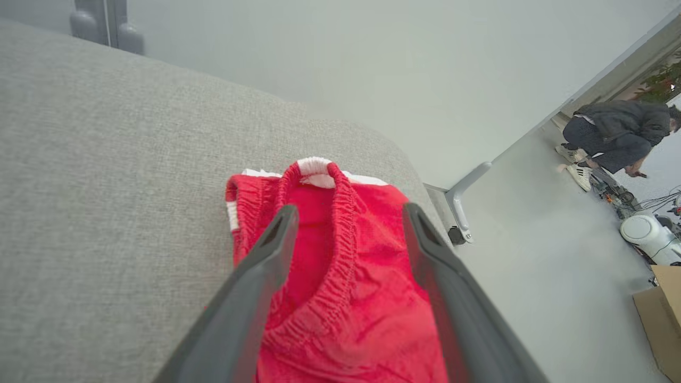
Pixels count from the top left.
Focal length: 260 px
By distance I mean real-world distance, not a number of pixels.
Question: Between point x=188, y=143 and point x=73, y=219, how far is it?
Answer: 8.4 cm

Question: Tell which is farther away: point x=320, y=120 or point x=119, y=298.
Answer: Point x=320, y=120, by depth.

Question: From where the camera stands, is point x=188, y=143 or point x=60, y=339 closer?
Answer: Point x=60, y=339 sits closer.

